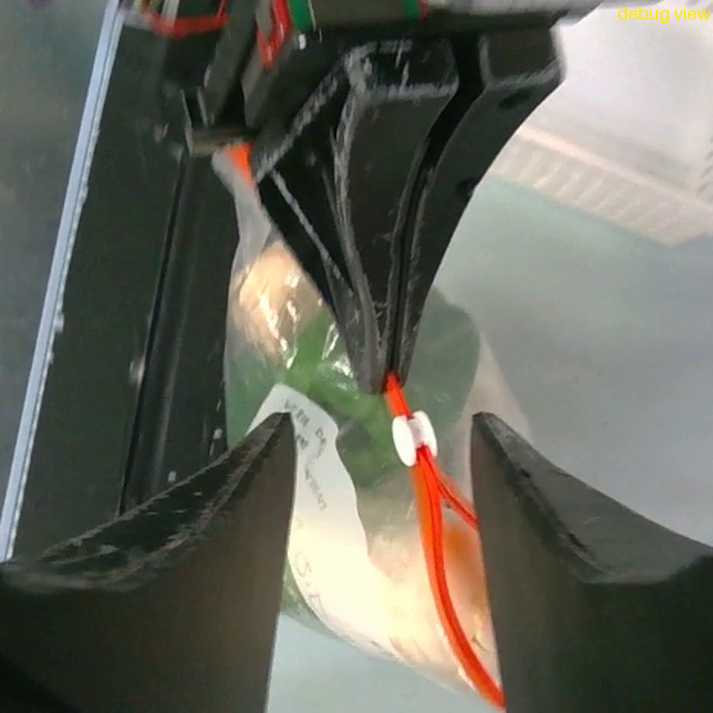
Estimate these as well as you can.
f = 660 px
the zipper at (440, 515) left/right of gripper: right
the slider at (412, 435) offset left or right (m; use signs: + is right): +0.009
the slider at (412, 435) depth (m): 0.197
